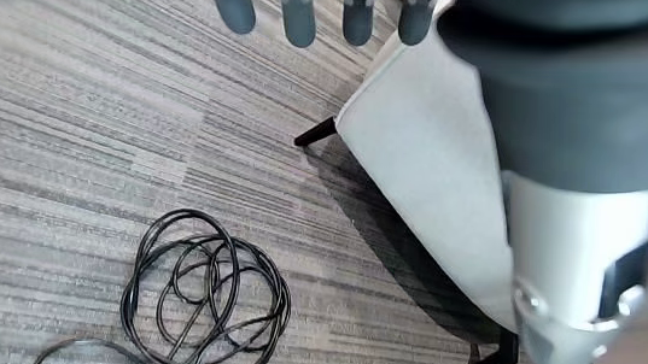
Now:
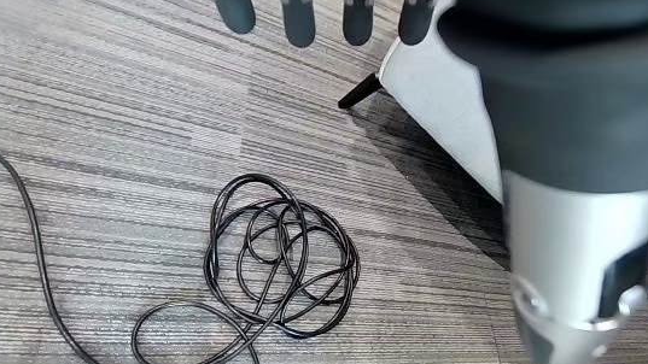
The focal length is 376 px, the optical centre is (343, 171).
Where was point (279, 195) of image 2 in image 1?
[216, 232]
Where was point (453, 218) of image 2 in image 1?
[392, 267]
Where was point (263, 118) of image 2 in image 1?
[214, 148]
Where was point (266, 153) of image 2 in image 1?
[210, 185]
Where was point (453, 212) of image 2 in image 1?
[392, 261]
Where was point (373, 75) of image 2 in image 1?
[331, 119]
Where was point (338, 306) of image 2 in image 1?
[260, 354]
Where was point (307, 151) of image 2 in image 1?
[254, 186]
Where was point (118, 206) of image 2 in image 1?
[39, 229]
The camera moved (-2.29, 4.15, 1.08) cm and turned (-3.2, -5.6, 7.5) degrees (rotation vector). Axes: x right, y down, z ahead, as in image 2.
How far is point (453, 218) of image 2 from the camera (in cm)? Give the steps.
Match in image 1: (392, 267)
Lens distortion: small
With the camera's turn undone = (392, 267) rotated by (3.2, 5.6, -7.5) degrees = (440, 237)
Shift in y = 237 - 218 = 19 px
Pixels from centre = 237 - 171 = 66 px
Depth = (focal length * move down - pixels from centre * move ahead) / shift = (376 * 4.15 - 66 * 1.08) / 19 = (1560.4 - 71.28) / 19 = 1489.12 / 19 = 78.4 cm
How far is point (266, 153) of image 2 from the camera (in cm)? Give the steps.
Match in image 1: (210, 185)
Lens distortion: small
With the camera's turn undone = (210, 185) rotated by (3.2, 5.6, -7.5) degrees = (252, 178)
Shift in y = 178 - 153 = 25 px
Pixels from centre = 178 - 171 = 7 px
Depth = (focal length * move down - pixels from centre * move ahead) / shift = (376 * 4.15 - 7 * 1.08) / 25 = (1560.4 - 7.56) / 25 = 1552.84 / 25 = 62.1 cm
